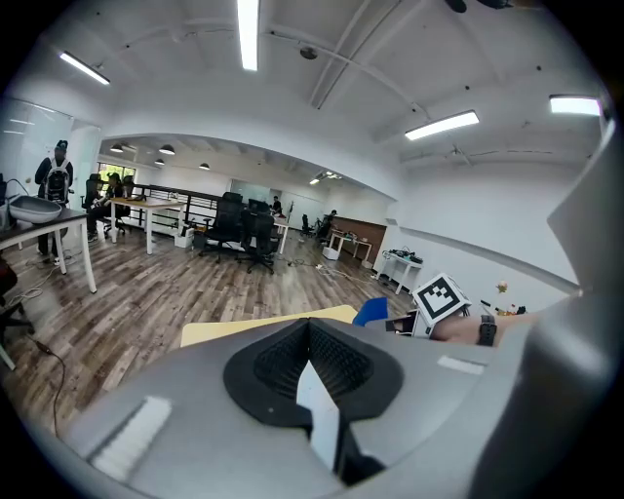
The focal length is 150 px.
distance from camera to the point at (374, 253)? Estimated at 15.2 feet.
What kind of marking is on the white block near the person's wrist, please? A black-and-white square marker pattern
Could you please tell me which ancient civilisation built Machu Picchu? The Inca
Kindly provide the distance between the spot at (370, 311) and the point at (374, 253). Estimated: 15.6 feet.
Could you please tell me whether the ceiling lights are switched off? No, they are on.
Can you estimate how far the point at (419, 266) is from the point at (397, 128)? About 10.4 feet.
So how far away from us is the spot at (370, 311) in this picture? It's roughly 1.0 feet from the lens.
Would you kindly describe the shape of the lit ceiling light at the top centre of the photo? It is a long, narrow rectangle.
